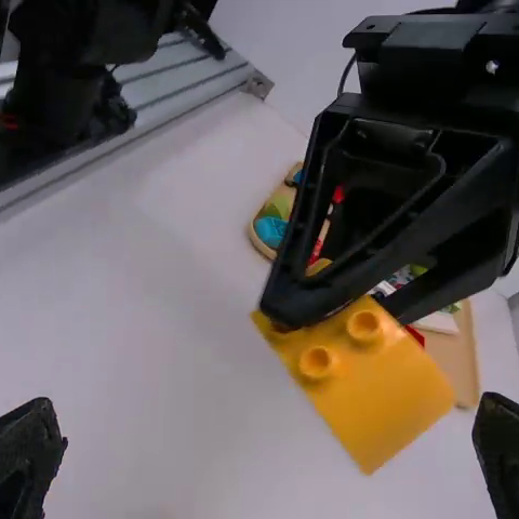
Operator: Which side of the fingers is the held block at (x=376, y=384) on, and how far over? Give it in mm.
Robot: right 28 millimetres
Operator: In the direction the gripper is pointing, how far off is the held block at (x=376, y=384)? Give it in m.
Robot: around 0.014 metres
